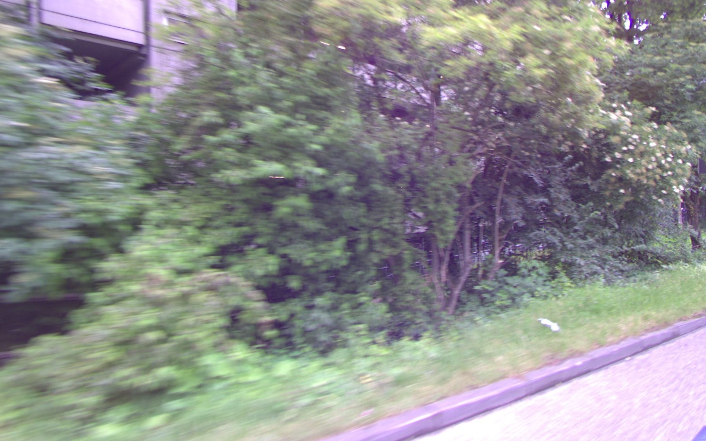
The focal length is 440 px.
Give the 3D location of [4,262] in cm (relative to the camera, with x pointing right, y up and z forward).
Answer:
(-300, -34, 390)

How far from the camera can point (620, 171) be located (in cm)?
834

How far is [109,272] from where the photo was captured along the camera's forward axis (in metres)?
3.92

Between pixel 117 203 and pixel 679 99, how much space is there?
1126 cm

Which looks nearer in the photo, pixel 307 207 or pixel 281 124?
pixel 281 124

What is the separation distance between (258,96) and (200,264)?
2.15m

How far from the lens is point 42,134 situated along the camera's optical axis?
4789mm

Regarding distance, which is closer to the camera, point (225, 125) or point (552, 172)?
point (225, 125)

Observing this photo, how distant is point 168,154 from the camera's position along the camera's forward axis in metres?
5.89

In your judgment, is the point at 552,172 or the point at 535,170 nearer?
the point at 535,170

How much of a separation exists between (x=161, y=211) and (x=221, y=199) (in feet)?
2.56

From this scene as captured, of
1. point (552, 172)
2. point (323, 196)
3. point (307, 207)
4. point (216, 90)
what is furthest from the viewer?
point (552, 172)

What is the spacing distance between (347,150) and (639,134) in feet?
20.3

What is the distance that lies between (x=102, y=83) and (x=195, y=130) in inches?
86.8

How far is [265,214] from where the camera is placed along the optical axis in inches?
216

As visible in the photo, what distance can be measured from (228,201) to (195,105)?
1259 mm

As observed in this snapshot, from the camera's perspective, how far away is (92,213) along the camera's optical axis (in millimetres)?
4206

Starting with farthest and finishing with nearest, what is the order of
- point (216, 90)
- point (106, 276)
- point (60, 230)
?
point (216, 90), point (60, 230), point (106, 276)

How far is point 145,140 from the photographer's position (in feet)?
21.2

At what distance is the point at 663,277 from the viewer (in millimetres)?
8346

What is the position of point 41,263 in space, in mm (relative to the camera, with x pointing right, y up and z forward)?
(-2864, -380, 4161)

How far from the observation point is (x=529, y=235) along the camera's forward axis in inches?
345

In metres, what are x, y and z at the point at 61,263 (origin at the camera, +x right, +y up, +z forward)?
(-2.85, -0.40, 4.41)
